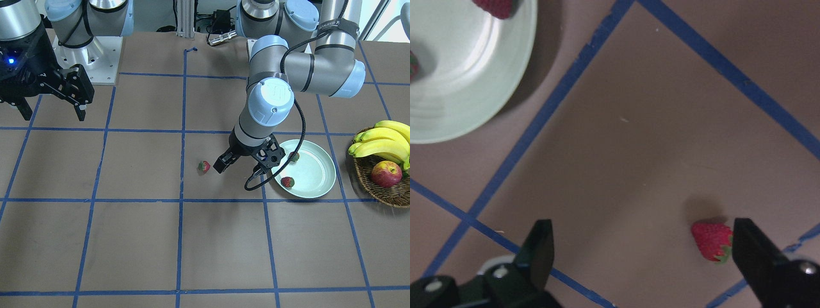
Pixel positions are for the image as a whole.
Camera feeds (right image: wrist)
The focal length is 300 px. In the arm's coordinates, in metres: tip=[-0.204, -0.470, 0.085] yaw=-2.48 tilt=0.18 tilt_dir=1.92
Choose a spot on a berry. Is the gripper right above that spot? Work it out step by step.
Berry: at (712, 240)
Spot straight below the gripper: (642, 162)
Offset right in the picture ≈ 0.055 m
Offset up in the picture ≈ -0.057 m
Picture right, in the arm's axes = (cos(yaw), sin(yaw)) = (cos(-2.48), sin(-2.48)) = (-0.789, -0.614)
Picture up, in the arm's axes = (-sin(yaw), cos(yaw)) = (0.614, -0.789)
Move = offset right · picture right + offset up · picture up = 0.055 · (-0.789, -0.614) + (-0.057) · (0.614, -0.789) = (-0.078, 0.011) m
Target = tip + move = (-0.204, -0.470) + (-0.078, 0.011) = (-0.282, -0.459) m
Distance to move = √((-0.078)² + 0.011²) = 0.079 m
Lined up (within 0.02 m)? 0.079 ≥ 0.02, so no
